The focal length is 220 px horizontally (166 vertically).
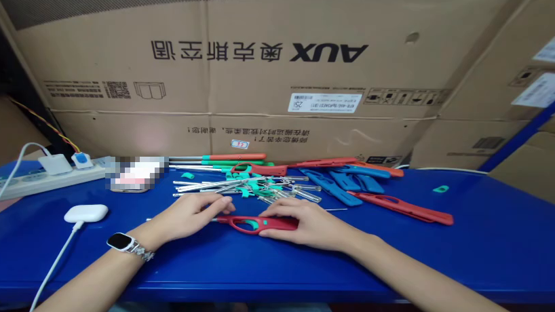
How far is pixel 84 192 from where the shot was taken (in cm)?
41.8

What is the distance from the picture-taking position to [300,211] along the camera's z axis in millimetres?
314

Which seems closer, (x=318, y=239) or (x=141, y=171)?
(x=318, y=239)

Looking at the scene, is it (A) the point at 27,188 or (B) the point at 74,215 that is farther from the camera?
(A) the point at 27,188

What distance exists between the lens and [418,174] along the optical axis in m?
0.656

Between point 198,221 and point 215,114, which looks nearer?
point 198,221

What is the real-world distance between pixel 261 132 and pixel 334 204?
0.266 m

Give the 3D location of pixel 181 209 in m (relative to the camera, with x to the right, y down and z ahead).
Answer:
(-0.126, 0.092, 0.259)

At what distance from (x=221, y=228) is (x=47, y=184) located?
37.1 cm

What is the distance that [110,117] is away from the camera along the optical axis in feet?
1.453

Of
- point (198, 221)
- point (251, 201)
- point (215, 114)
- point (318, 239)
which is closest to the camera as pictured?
point (198, 221)

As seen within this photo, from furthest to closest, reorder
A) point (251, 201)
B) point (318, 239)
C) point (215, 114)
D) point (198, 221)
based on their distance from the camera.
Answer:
point (215, 114)
point (251, 201)
point (318, 239)
point (198, 221)

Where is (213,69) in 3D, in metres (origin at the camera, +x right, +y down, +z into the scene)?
(-0.126, -0.215, 0.437)

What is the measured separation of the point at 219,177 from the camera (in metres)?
0.484

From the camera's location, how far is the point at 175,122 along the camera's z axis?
47.9 centimetres

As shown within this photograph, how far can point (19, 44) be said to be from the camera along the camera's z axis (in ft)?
1.140

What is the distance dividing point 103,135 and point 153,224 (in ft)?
1.270

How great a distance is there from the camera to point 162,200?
14.88 inches

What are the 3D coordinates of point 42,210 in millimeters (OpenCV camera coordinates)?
(-506, 150, 361)

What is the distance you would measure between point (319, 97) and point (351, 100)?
0.228 feet

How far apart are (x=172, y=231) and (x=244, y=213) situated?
6.75 inches

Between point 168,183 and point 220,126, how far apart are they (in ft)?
0.681

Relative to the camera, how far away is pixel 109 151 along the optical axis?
48.8cm
